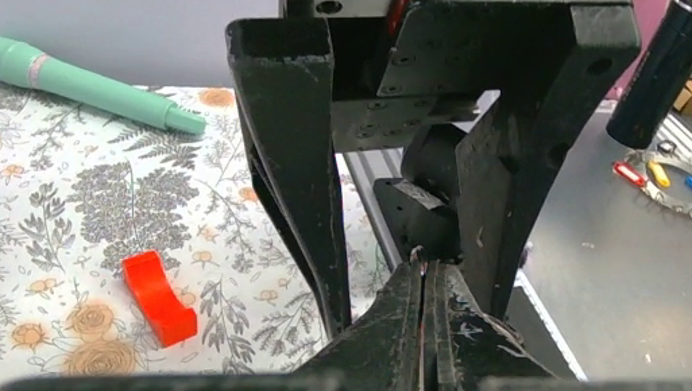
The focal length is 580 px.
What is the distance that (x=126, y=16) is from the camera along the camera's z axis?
2.224ft

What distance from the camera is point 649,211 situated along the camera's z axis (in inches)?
26.71

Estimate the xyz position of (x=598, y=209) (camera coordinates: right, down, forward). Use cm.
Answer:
(30.5, 1.7, 66.5)

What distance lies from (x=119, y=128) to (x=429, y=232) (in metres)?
0.342

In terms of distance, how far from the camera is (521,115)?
0.161 metres

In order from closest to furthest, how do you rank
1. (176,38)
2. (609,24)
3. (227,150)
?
1. (609,24)
2. (227,150)
3. (176,38)

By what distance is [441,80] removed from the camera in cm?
16.8

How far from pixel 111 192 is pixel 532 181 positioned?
47.8cm

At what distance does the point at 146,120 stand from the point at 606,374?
518 mm

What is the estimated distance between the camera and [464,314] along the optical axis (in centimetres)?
10.0

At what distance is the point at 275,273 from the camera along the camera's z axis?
1.702ft

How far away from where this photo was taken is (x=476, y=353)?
0.083m

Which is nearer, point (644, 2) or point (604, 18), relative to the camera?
point (604, 18)

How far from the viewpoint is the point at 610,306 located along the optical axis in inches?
21.36

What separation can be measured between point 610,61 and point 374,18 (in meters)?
0.062

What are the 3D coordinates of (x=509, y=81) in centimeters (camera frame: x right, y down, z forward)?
(4.8, -3.4, 16.7)

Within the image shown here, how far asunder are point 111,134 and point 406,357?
605 mm

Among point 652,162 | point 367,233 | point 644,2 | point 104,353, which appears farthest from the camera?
point 644,2

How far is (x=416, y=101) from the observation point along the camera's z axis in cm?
18.1

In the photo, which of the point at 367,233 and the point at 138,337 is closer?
the point at 138,337

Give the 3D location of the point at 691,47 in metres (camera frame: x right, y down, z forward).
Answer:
(0.443, -0.192, 0.688)

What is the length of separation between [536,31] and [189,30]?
62.1 centimetres

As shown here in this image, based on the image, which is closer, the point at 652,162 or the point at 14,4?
the point at 14,4
